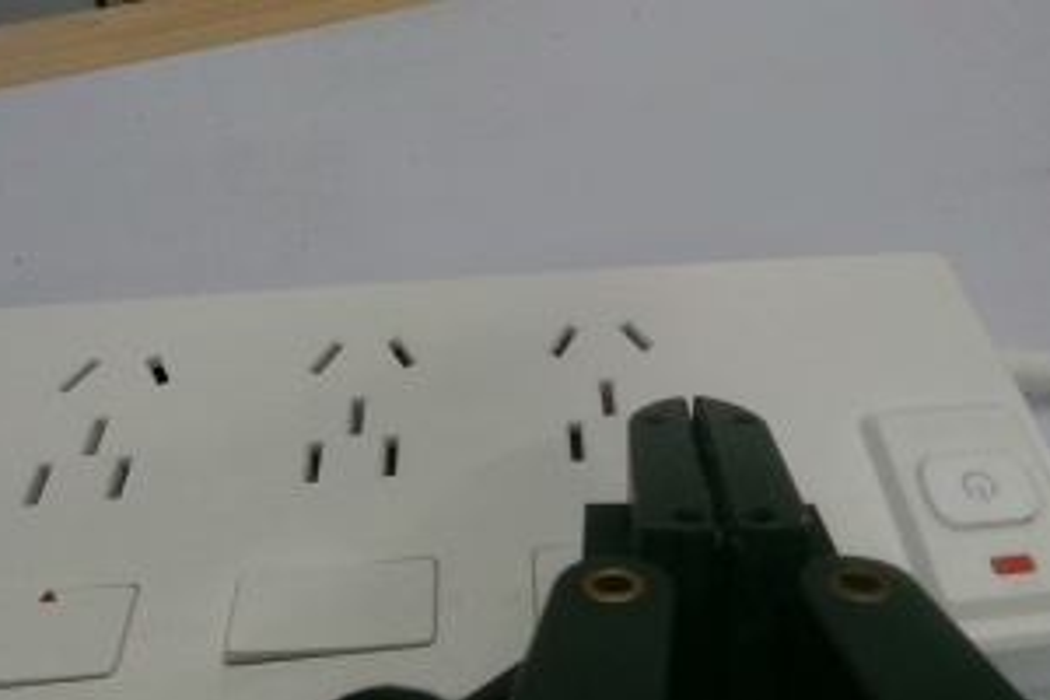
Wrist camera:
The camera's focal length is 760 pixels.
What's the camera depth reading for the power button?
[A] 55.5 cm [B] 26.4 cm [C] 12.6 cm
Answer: [C]
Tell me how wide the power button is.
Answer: 1.7 cm
